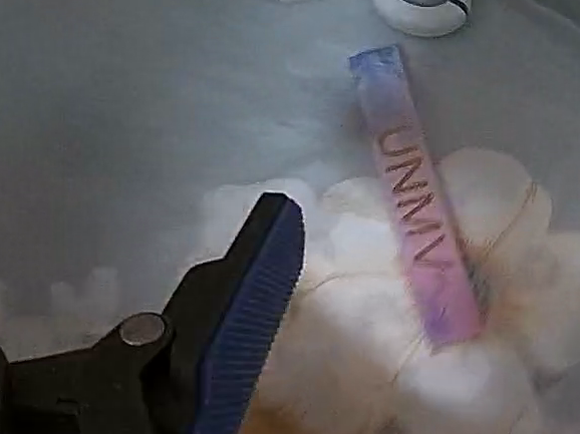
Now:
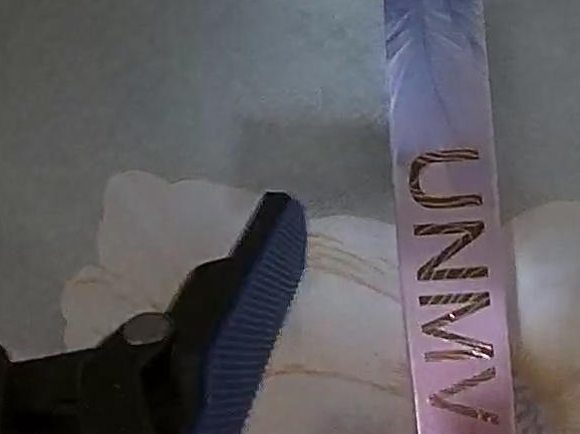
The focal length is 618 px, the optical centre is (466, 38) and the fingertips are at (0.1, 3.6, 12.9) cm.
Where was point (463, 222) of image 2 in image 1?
[411, 159]
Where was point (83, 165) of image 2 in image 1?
[186, 192]
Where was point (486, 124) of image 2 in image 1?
[411, 109]
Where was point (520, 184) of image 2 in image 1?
[438, 141]
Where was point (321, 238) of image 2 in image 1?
[339, 195]
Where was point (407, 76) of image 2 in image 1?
[369, 100]
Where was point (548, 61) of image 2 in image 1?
[442, 79]
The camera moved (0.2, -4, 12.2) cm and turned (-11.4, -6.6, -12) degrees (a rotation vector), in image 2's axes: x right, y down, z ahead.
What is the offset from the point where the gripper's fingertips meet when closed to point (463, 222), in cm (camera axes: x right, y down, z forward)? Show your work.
Match in image 1: (411, 159)
Lens distortion: small
With the camera's turn undone = (411, 159) rotated by (11.4, 6.6, 12) degrees = (472, 29)
Shift in y = 29 - 222 = -193 px
Pixels from centre = 29 - 38 = -9 px
Depth = (focal length * move down - pixels from centre * move ahead) / shift = (618 * (-4) - (-9) * 12.2) / (-193) = (-2472 - (-109.8)) / (-193) = -2362.2 / (-193) = 12.2 cm
Right of the camera ≈ -0.1 cm
Down from the camera ≈ 3.8 cm
Offset = (right, down, depth) - fingertips = (-0.1, 3.8, 12.2) - (0.1, 3.6, 12.9) = (-0.2, 0.2, -0.7) cm
Would the fingertips close on that exact spot? yes
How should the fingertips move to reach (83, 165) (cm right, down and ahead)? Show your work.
Match in image 1: (186, 192)
Lens distortion: too large to triangulate
Depth by eye ≈ 13.4 cm
Right of the camera ≈ -9.8 cm
Down from the camera ≈ 3.3 cm
Offset = (right, down, depth) - fingertips = (-9.8, 3.3, 13.4) - (0.1, 3.6, 12.9) = (-9.9, -0.3, 0.5) cm
Would the fingertips close on that exact spot? no
